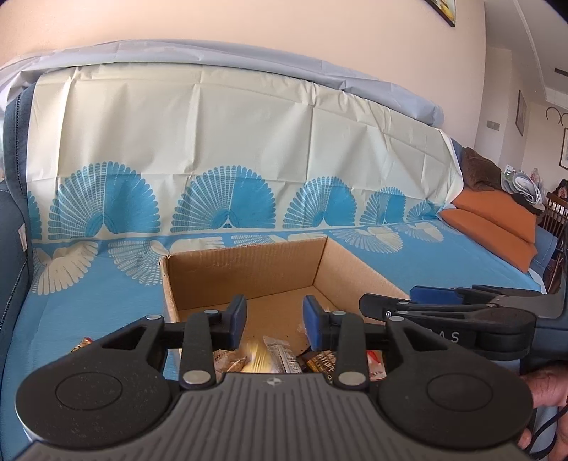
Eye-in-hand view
the spot at pixel 489,207 distance to camera	37.7 inches
the spot at pixel 212,42 vs the spot at pixel 395,288 closest	the spot at pixel 395,288
depth difference (the spot at pixel 338,15 farther than the spot at pixel 110,415)	26.4 inches
distance the spot at pixel 110,415 to the spot at pixel 212,42	31.6 inches
the spot at pixel 201,33 camera depth	22.3 inches
the spot at pixel 87,146 range from camera	16.6 inches
Distance (the spot at pixel 338,15, the spot at pixel 395,288)	38.9 inches
